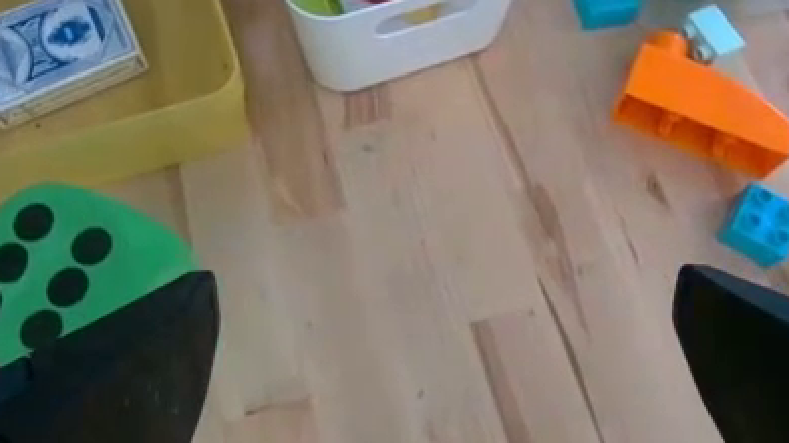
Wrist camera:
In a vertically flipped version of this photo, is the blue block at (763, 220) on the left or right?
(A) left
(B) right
B
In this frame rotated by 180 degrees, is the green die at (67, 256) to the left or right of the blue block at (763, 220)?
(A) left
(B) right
B
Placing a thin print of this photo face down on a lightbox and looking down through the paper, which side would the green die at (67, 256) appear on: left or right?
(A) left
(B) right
B
